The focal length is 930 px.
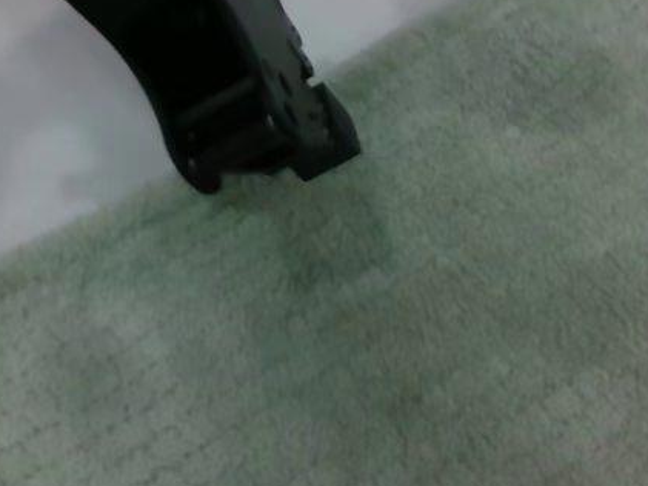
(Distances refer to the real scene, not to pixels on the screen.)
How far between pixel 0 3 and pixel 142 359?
148 millimetres

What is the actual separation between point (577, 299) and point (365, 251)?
0.058 m

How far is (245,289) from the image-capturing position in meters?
0.256

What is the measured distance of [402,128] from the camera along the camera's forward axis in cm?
28.6

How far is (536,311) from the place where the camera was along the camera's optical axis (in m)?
0.255

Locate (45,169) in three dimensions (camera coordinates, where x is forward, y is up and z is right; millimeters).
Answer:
(277, 22, -84)

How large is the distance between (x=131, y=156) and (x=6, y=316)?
0.203 feet

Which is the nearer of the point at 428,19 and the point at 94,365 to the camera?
the point at 94,365

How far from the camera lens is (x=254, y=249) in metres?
0.262

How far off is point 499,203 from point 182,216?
0.301 ft

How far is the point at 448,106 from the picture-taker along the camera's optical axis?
0.952 ft

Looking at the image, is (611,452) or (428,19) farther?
(428,19)

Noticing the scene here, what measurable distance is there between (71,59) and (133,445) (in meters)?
0.135

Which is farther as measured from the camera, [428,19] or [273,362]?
[428,19]

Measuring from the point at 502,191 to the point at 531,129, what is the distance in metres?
0.025

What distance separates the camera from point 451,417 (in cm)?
24.0

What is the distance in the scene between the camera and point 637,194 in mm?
276

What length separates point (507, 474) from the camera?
233 mm

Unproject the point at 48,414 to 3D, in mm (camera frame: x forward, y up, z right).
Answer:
(236, -44, -70)

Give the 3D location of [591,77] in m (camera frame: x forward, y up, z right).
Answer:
(0.297, 0.052, 0.084)

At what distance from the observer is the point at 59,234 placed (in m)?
0.261
